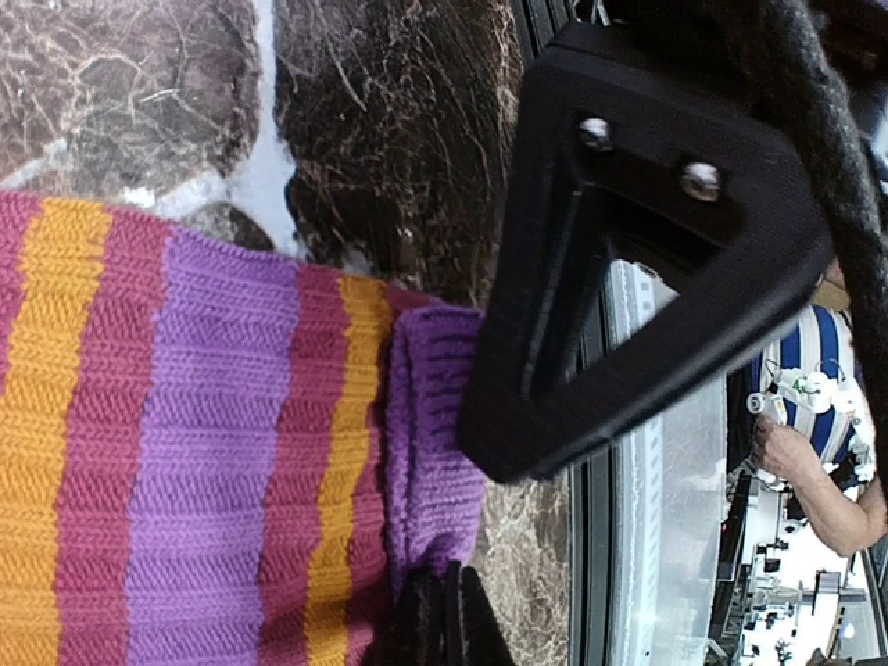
Operator: What planar nudge makes the fingers point straight at the striped cloth seen at <192, 514>? Answer in inches.
Robot: 1.4 in to the left; 1.6 in up.
